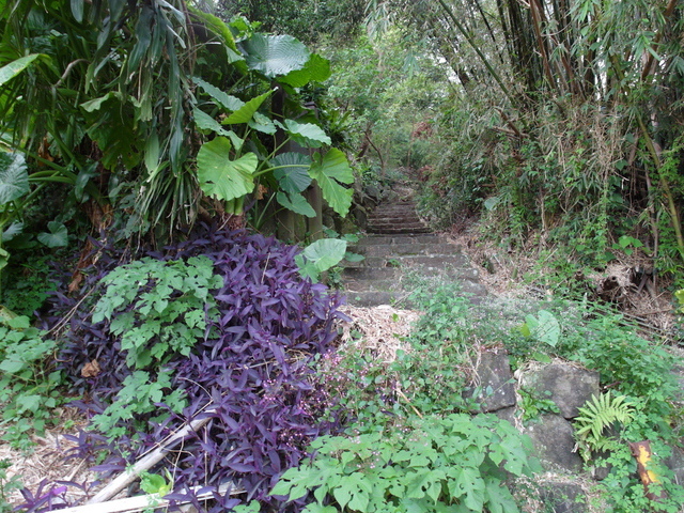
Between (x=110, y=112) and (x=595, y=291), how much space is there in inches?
138

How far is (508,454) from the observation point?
1494 mm

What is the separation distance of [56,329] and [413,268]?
2.61 meters

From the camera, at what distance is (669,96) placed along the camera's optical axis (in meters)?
2.69

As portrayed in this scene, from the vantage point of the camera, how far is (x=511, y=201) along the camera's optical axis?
3943 millimetres

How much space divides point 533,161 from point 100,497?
3.87 m

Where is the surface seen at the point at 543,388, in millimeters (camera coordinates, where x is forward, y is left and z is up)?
(2035, -1046, -685)

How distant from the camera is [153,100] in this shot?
206 cm

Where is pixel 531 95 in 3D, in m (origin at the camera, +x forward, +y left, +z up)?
(3.66, -1.77, 1.50)

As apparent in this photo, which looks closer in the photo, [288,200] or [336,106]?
[288,200]

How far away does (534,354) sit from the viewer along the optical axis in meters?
2.09

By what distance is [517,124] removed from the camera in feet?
12.5

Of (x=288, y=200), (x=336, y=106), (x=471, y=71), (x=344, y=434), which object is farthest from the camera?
(x=336, y=106)

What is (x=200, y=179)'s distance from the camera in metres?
1.96

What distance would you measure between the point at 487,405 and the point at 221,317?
1434mm

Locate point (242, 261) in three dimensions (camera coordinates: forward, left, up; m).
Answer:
(2.14, 0.55, -0.03)

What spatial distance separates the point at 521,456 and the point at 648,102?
2.68 meters

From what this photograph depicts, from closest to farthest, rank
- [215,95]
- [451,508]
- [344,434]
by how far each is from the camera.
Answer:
[451,508] → [344,434] → [215,95]

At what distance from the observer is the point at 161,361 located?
1.91 meters

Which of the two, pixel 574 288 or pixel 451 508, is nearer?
pixel 451 508

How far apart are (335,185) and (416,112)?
6590 mm

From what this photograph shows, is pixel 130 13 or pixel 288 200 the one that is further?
pixel 288 200

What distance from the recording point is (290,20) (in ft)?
20.1
